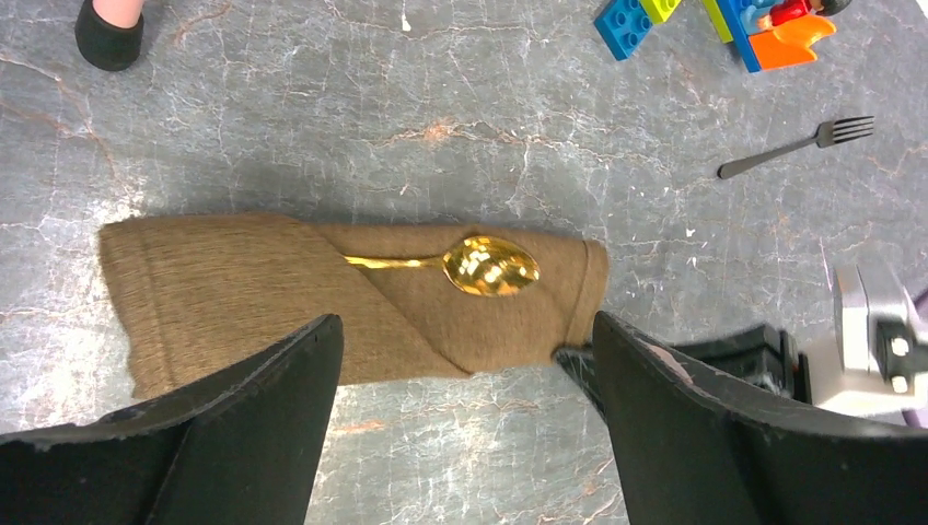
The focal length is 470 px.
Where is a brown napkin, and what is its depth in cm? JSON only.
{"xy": [220, 279], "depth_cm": 19.3}
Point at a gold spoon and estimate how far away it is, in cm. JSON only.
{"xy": [491, 268], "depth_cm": 26.7}
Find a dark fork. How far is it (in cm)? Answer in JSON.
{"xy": [836, 131], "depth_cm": 46.9}
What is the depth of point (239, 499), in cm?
8.2
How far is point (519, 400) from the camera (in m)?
0.32
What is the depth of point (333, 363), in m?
0.14
